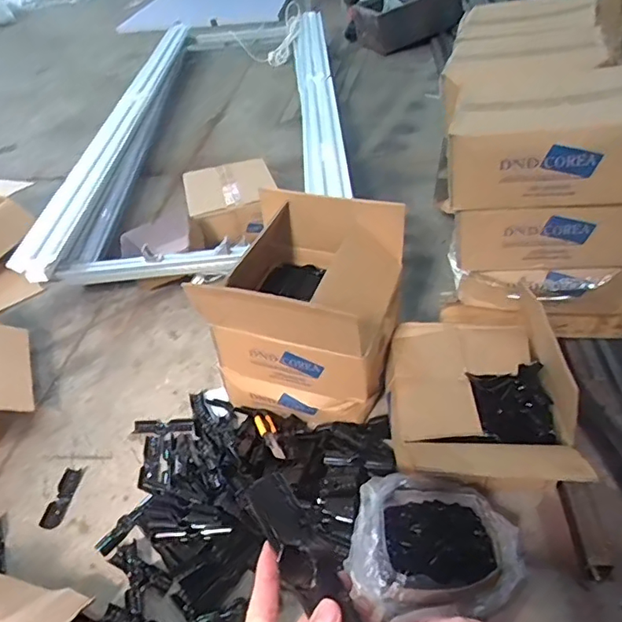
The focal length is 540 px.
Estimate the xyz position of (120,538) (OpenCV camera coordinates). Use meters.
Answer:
(-0.340, 0.407, 0.950)

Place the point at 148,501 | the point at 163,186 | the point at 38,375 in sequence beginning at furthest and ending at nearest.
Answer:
1. the point at 163,186
2. the point at 38,375
3. the point at 148,501

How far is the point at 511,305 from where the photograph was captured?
3.436 ft

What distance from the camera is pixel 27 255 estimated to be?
1372 millimetres

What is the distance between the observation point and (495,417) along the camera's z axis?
93.9 cm

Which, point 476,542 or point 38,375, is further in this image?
point 38,375

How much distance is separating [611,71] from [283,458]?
91.8 cm

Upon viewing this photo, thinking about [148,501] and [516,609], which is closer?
[516,609]

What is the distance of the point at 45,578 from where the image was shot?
0.923m

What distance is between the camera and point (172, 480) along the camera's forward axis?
3.352 feet

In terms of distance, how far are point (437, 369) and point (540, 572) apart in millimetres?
411

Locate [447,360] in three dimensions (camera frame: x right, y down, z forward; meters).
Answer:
(0.279, 0.102, 1.093)

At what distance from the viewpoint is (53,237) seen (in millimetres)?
1442

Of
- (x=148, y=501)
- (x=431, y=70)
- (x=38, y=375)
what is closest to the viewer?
(x=148, y=501)

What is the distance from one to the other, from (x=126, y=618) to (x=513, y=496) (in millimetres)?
690

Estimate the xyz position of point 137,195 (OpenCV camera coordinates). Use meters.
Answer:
(-0.615, -0.407, 1.943)

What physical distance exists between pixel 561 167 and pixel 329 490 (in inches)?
25.89

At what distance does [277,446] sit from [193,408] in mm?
276

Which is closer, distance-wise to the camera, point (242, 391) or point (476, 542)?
point (476, 542)

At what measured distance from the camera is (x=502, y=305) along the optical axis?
1061mm

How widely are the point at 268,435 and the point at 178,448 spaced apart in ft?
0.647

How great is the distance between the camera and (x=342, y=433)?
1043 mm

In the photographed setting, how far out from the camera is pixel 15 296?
61.82 inches
